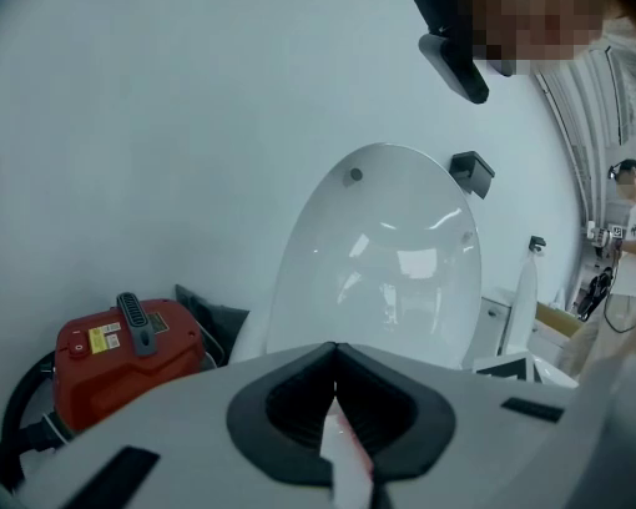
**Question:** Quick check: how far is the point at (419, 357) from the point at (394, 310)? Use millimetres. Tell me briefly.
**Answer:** The Euclidean distance from the point at (419, 357) to the point at (394, 310) measures 111 mm.

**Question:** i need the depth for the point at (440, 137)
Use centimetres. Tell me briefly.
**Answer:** In camera coordinates, the point at (440, 137) has a depth of 57.0 cm.

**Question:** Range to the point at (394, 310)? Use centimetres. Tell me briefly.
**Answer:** Looking through the camera, the point at (394, 310) is about 24.4 cm away.

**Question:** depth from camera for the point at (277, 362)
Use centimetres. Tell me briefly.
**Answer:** From the viewpoint of this photo, the point at (277, 362) is 8.1 cm away.

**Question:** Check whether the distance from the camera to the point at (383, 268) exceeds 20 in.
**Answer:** No

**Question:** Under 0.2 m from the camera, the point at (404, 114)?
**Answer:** No

